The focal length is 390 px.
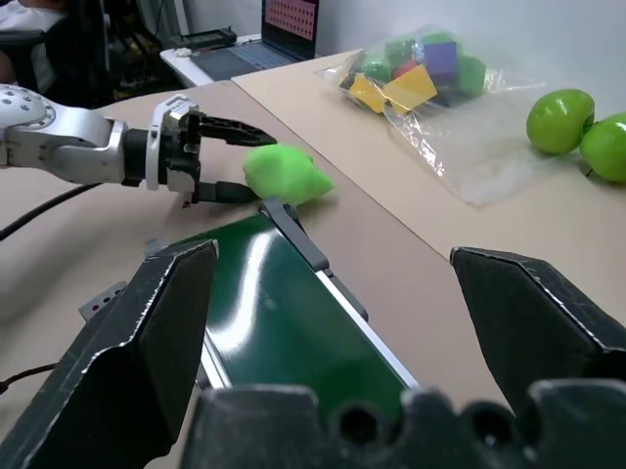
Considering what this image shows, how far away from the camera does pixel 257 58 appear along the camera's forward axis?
1.110 metres

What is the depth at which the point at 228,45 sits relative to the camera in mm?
1213

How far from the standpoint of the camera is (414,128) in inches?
19.98

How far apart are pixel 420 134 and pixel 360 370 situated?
370 mm

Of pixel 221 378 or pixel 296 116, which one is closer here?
pixel 221 378

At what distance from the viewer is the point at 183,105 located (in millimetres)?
350

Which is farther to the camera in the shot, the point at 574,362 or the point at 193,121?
the point at 193,121

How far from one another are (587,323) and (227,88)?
65.0 centimetres

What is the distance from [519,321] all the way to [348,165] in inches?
16.04

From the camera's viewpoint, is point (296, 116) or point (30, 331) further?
point (296, 116)

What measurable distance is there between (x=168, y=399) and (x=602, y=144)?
50.7 centimetres

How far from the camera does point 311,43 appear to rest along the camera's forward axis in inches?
39.01

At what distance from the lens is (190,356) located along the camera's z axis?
3.10 inches

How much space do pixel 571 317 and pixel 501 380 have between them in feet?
0.088

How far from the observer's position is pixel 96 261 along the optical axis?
0.350 metres

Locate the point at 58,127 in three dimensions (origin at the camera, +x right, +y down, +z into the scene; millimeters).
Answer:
(-194, -82, 296)

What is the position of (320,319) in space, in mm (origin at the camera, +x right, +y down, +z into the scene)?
(8, 54, 244)

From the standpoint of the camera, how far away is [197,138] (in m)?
0.345

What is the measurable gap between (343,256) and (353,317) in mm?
117

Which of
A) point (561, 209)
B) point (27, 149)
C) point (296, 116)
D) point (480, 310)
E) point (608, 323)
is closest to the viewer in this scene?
point (608, 323)

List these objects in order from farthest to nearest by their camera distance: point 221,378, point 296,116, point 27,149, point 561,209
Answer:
point 296,116, point 561,209, point 27,149, point 221,378

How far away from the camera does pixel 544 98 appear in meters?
0.466

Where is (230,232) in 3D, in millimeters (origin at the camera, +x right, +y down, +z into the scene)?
(-60, -1, 301)
